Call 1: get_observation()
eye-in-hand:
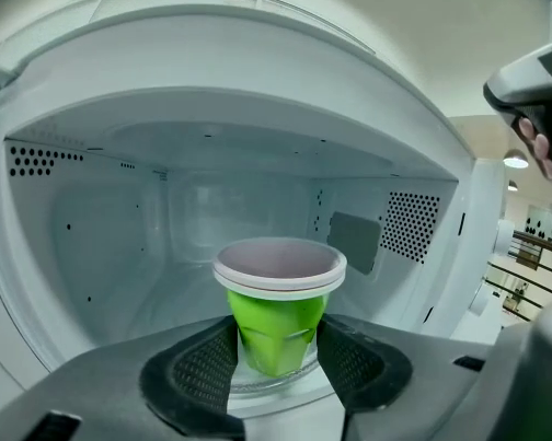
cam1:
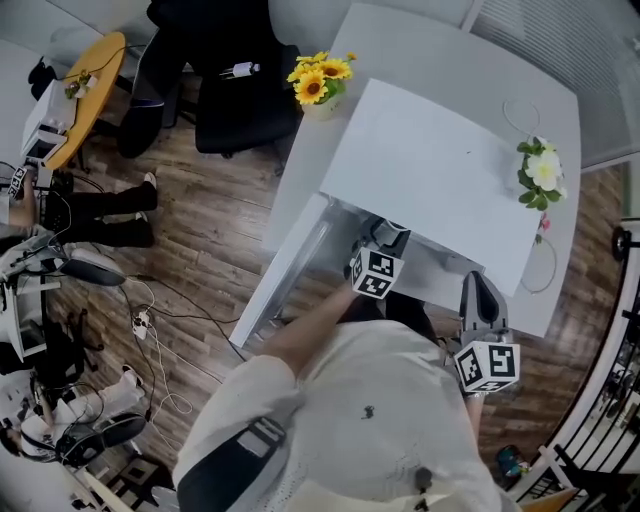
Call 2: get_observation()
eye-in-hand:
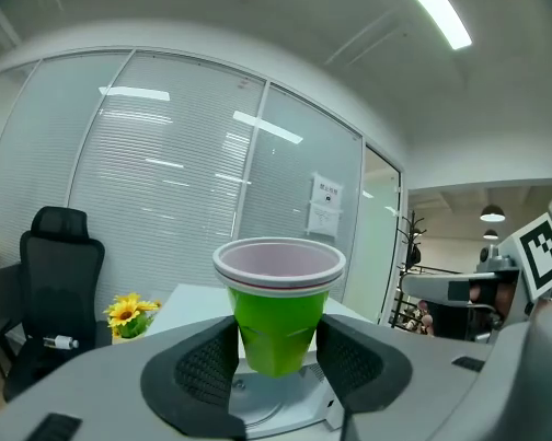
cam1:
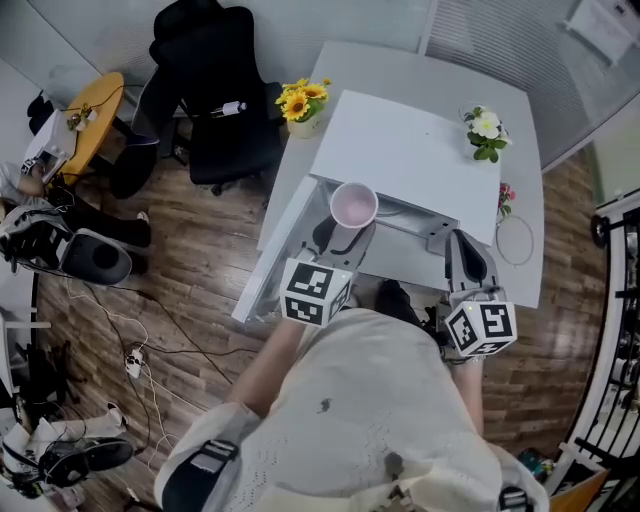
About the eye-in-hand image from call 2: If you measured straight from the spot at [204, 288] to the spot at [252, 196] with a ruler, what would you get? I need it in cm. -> The distance of the spot at [204, 288] from the spot at [252, 196] is about 78.4 cm.
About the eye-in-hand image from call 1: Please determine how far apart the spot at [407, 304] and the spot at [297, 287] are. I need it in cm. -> The segment joining the spot at [407, 304] and the spot at [297, 287] has a length of 18.6 cm.
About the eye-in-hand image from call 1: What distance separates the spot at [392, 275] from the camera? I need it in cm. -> Along the camera's viewing axis, the spot at [392, 275] is 17.6 cm out.
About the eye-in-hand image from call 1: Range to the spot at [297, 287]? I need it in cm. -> The spot at [297, 287] has a depth from the camera of 5.9 cm.
